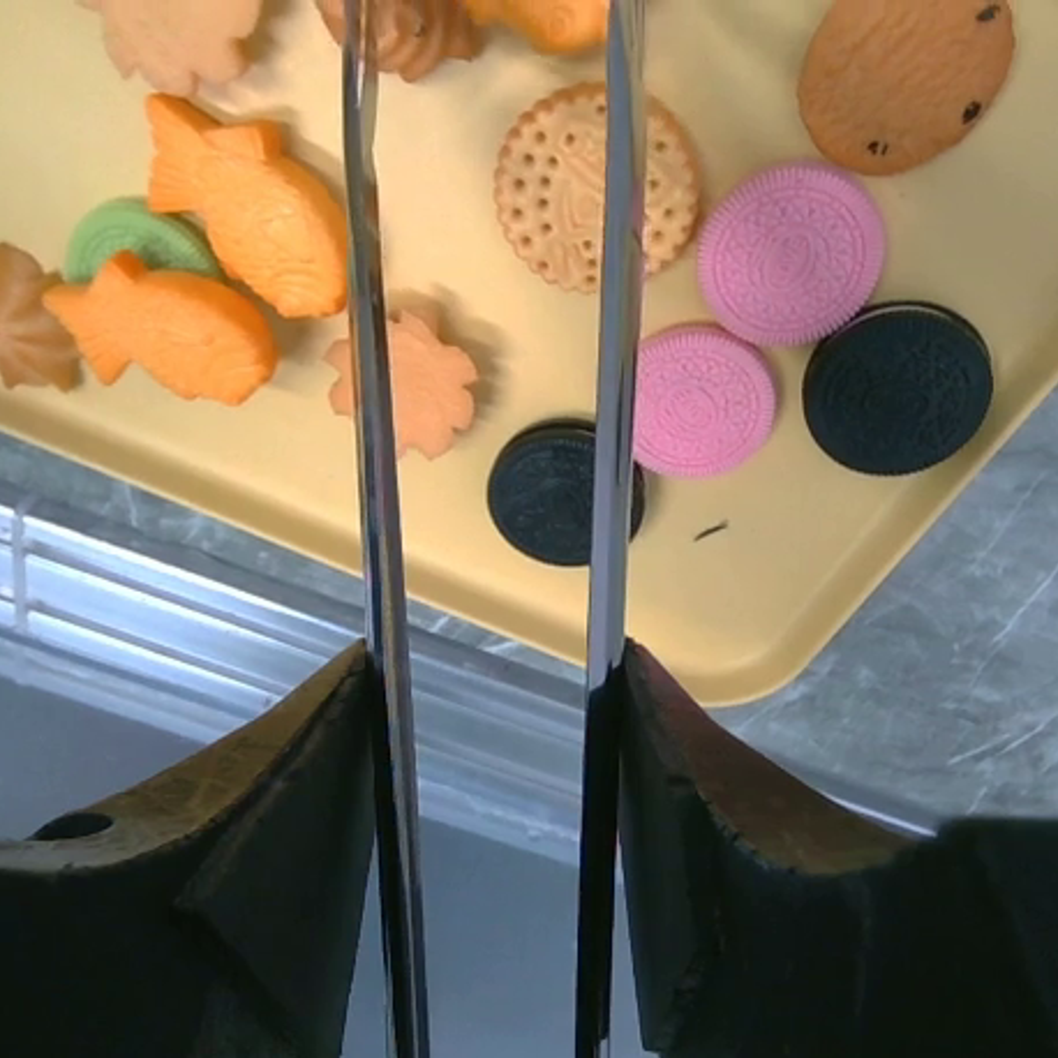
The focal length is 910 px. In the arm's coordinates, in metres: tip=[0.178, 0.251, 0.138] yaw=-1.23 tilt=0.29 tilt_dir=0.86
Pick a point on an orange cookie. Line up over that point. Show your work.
Orange cookie: at (899, 79)
Going straight down, the gripper lands at: (580, 353)
Error right in the image ~ 0.067 m
Error up in the image ~ 0.071 m
Image right, in the arm's axes = (cos(yaw), sin(yaw)) = (cos(-1.23), sin(-1.23)) = (0.334, -0.942)
Image up, in the arm's axes = (-sin(yaw), cos(yaw)) = (0.942, 0.334)
Move = error right * image right + error up * image up = 0.067 * (0.334, -0.942) + 0.071 * (0.942, 0.334) = (0.089, -0.039) m
Goal = tip + move = (0.178, 0.251) + (0.089, -0.039) = (0.267, 0.212) m
Length of the move = sqrt(0.089**2 + (-0.039)**2) = 0.097 m
Lined up to begin with (within 0.02 m)? 0.097 >= 0.02, so no
